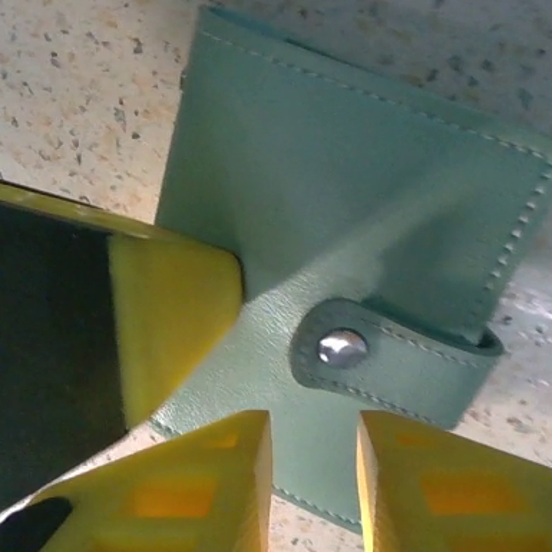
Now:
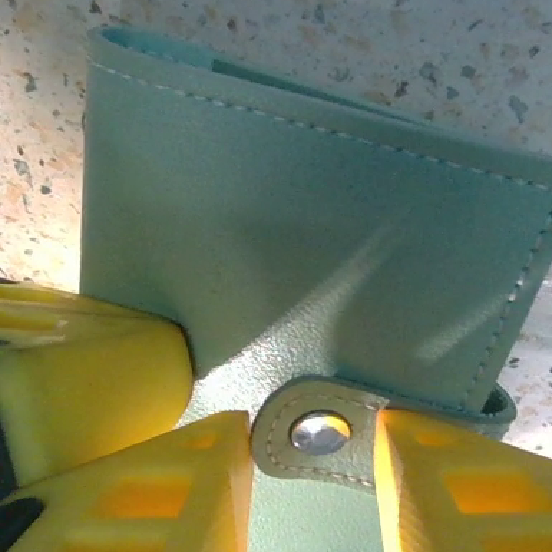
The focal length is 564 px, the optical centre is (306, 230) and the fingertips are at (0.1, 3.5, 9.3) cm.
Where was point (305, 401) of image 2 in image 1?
[333, 320]
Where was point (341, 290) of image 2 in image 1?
[372, 230]
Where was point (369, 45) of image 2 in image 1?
[409, 37]
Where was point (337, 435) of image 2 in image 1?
[356, 351]
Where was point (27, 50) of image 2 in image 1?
[140, 21]
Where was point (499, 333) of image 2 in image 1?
[495, 276]
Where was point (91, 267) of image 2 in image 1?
[168, 201]
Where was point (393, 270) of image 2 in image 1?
[414, 215]
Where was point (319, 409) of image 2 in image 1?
[344, 327]
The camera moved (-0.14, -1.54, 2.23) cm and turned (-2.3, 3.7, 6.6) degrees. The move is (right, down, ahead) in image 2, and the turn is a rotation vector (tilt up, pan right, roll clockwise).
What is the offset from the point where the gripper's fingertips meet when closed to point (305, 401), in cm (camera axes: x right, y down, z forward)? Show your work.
Same point in image 1: (333, 320)
Lens distortion: small
With the camera's turn undone = (333, 320) rotated by (2.3, -3.7, -6.6) degrees = (305, 295)
Disparity in y = 295 - 401 = -106 px
Pixels from centre = 295 - 230 = 65 px
Depth = (focal length * move down - pixels from centre * move ahead) / disparity = (564 * (-1.54) - 65 * 2.23) / (-106) = (-868.56 - 144.95) / (-106) = -1013.51 / (-106) = 9.6 cm
Right of the camera = (x - centre x) * depth / focal length = (305 - 306) * 9.6 / 564 = 0.0 cm
Down from the camera = (y - centre y) * depth / focal length = (401 - 230) * 9.6 / 564 = 2.9 cm
Offset = (right, down, depth) - fingertips = (0.0, 2.9, 9.6) - (0.1, 3.5, 9.3) = (-0.1, -0.6, 0.3) cm
Between the fingers? yes
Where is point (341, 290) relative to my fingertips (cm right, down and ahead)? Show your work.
Same point in image 1: (372, 230)
Lens distortion: small
With the camera's turn undone = (372, 230) rotated by (2.3, -3.7, -6.6) degrees = (334, 202)
Disparity in y = 202 - 290 = -88 px
Pixels from centre = 202 - 230 = -28 px
Depth = (focal length * move down - pixels from centre * move ahead) / disparity = (564 * (-1.54) - (-28) * 2.23) / (-88) = (-868.56 - (-62.44)) / (-88) = -806.12 / (-88) = 9.2 cm
Right of the camera = (x - centre x) * depth / focal length = (341 - 306) * 9.2 / 564 = 0.6 cm
Down from the camera = (y - centre y) * depth / focal length = (290 - 230) * 9.2 / 564 = 1.0 cm
Offset = (right, down, depth) - fingertips = (0.6, 1.0, 9.2) - (0.1, 3.5, 9.3) = (0.5, -2.5, -0.1) cm
Between the fingers? no
